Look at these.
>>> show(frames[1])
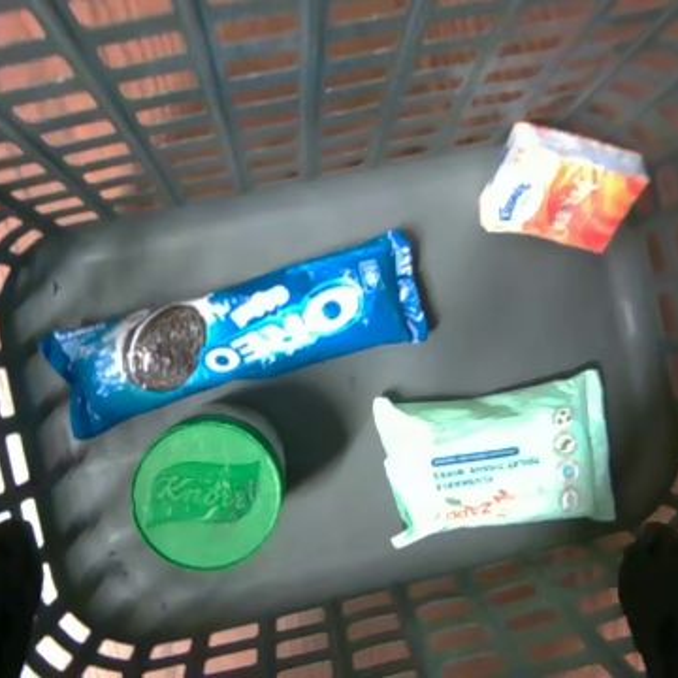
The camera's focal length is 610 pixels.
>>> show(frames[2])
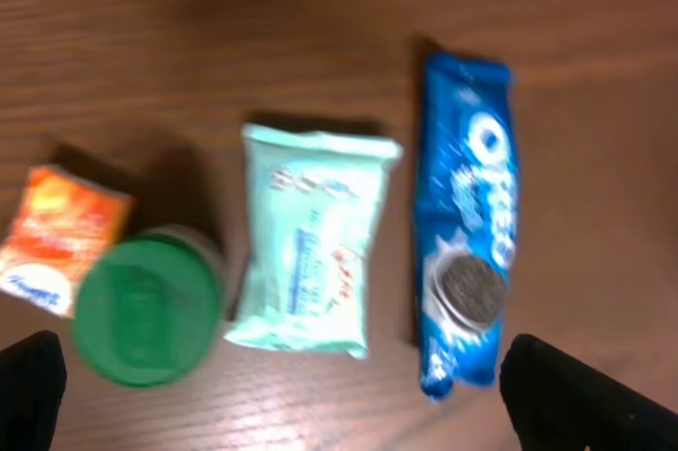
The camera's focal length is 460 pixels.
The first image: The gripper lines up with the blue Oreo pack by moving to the left.
